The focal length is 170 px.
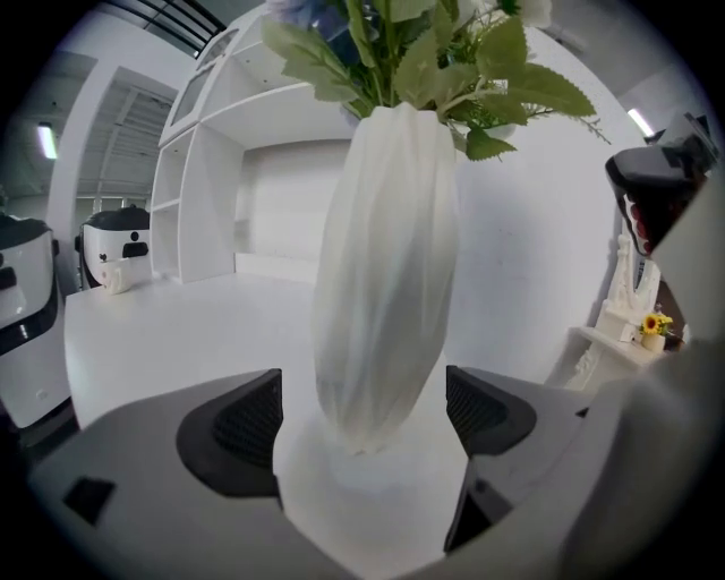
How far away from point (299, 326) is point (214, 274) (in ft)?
1.599

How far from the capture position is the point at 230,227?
0.522 metres

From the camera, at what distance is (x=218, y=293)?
35.2 cm

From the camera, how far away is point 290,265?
0.564 m

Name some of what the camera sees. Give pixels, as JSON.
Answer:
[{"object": "tall ribbed white vase", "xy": [385, 273]}, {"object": "white machine", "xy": [114, 244]}]

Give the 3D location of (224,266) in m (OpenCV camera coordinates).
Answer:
(-0.522, -0.084, 0.534)

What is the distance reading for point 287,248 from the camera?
618 millimetres

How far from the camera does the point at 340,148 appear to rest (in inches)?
19.53

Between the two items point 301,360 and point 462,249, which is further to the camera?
point 462,249

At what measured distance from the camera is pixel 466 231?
49.1cm

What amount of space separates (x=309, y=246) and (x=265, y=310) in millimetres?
351

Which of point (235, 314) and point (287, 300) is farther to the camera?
point (287, 300)

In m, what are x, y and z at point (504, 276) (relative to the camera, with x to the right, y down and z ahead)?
(0.480, -0.042, 0.487)

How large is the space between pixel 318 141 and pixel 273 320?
2.089ft

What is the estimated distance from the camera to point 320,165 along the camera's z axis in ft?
1.715

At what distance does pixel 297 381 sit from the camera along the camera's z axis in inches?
6.41

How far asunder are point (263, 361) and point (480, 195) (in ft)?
2.290

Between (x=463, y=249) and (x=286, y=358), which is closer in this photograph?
(x=286, y=358)
